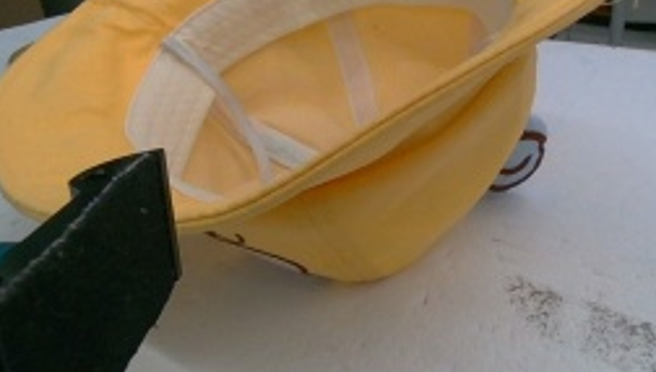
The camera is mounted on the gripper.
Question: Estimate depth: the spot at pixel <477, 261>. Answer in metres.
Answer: Maybe 0.208 metres.

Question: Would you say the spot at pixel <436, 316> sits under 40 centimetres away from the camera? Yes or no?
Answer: Yes

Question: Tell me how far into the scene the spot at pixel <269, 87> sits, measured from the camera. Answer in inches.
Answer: I'd say 11.3 inches.

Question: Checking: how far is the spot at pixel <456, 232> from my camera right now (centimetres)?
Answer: It's 22.4 centimetres away.

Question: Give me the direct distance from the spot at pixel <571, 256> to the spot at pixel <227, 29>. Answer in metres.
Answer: ~0.183 metres

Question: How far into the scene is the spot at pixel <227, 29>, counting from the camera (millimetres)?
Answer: I'd estimate 271 millimetres.

